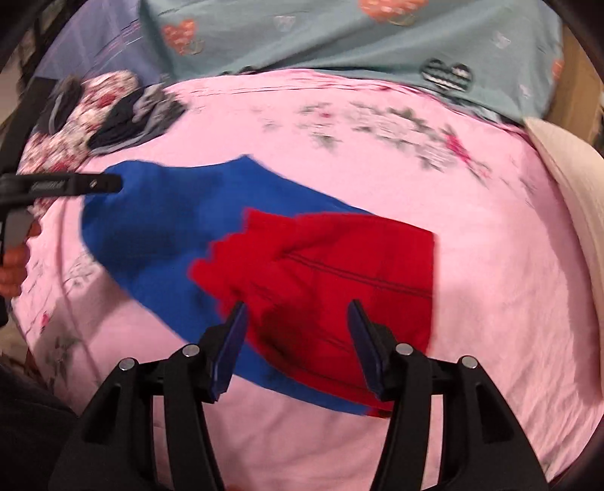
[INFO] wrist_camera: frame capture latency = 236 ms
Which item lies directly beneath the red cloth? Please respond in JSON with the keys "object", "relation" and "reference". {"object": "blue cloth", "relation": "under", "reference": "red cloth"}
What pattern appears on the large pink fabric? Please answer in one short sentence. The large pink fabric bears a floral pattern.
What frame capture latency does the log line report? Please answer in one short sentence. The reported frame capture latency is 236 ms.
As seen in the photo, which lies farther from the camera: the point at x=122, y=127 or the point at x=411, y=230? the point at x=122, y=127
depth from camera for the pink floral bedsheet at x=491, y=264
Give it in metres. 0.202 m
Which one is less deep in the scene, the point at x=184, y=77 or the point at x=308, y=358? the point at x=308, y=358
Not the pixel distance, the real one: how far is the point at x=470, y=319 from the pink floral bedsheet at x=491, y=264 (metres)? 0.084 m
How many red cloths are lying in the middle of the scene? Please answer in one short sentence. There is one red cloth in the middle of the scene.
